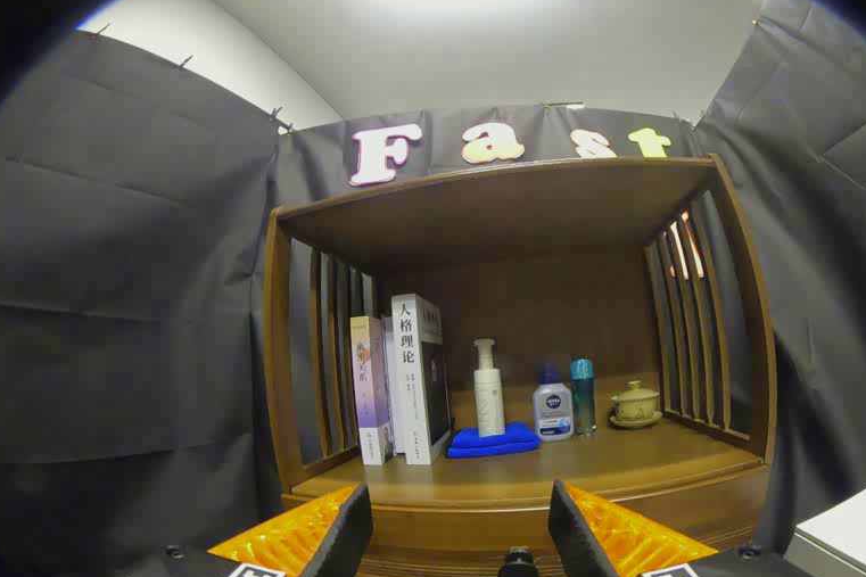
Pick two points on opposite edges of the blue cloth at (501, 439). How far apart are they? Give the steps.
Physical span ≈ 12.2 cm
Endpoints: (451, 445), (537, 435)
Apparent span = sqrt((537 - 451)^2 + (445 - 435)^2) = 87 px
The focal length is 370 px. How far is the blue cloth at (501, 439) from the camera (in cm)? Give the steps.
Distance from the camera = focal length * physical span / apparent span = 370 * 12.2 / 87 = 51.9 cm
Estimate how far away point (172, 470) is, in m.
0.585
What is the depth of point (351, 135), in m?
1.255
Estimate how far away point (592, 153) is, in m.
1.258
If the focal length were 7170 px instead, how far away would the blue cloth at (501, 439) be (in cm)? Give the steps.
Distance from the camera = focal length * physical span / apparent span = 7170 * 12.2 / 87 = 1005.4 cm
